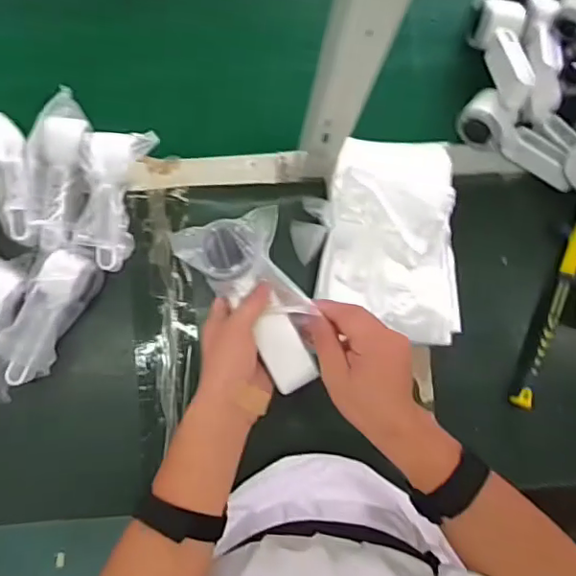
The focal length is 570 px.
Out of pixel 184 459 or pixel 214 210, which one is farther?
pixel 214 210

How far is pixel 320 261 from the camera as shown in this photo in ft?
2.299

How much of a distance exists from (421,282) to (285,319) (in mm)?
243

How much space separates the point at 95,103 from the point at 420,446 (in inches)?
21.76

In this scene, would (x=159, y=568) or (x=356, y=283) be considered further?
(x=356, y=283)

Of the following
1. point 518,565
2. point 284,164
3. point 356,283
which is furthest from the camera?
point 284,164

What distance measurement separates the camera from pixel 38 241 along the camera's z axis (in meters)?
0.668

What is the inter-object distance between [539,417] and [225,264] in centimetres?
46.4

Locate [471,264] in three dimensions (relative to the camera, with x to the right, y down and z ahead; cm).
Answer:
(24.0, -3.0, 76.7)

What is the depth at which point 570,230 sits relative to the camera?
2.480ft

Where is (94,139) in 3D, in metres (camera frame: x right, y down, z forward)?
(-0.232, -0.178, 0.677)

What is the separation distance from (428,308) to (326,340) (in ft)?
0.820

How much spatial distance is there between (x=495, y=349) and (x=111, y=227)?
0.505m

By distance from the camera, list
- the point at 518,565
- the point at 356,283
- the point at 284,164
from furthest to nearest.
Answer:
the point at 284,164, the point at 356,283, the point at 518,565

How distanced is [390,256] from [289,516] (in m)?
0.317

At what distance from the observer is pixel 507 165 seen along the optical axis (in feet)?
2.567

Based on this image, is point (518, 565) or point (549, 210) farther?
point (549, 210)

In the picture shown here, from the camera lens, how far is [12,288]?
649mm

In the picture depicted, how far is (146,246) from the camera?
0.722 m

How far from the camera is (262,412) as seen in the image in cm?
50.4

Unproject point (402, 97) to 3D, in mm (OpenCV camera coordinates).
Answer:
(168, -283, 861)

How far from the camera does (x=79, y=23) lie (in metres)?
0.687

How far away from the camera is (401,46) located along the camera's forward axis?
2.636ft
